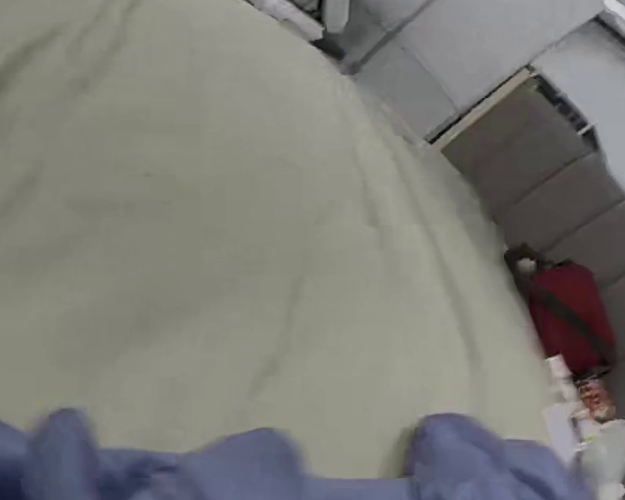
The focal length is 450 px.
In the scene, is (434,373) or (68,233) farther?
(434,373)

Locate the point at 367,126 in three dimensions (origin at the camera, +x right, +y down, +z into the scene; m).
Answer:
(0.091, -0.214, 0.759)

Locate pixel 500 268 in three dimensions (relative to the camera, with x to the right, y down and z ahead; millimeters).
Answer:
(382, 23, 876)

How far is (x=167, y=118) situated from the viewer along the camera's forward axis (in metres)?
0.29

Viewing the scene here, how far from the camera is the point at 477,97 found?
2675 mm

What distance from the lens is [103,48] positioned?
300mm

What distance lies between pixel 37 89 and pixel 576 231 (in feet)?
3.52

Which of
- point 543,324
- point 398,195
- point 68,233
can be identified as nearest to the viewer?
point 68,233

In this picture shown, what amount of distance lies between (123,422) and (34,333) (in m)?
0.04

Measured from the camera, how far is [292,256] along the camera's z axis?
28.8 centimetres

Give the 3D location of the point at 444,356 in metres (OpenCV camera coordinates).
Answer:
(0.117, 0.090, 0.378)

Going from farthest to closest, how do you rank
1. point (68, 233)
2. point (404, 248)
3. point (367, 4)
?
1. point (367, 4)
2. point (404, 248)
3. point (68, 233)

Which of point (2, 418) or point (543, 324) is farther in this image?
point (543, 324)

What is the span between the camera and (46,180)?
0.18m

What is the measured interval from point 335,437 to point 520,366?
465 millimetres

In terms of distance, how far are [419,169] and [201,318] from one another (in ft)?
2.35

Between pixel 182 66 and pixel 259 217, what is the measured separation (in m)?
0.18

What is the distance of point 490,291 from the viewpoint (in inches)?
26.58

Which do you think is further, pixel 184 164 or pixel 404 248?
pixel 404 248

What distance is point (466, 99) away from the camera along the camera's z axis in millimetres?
2728

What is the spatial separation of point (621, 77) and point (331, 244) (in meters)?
7.90

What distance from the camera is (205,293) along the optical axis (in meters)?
0.21

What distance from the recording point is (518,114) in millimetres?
1193
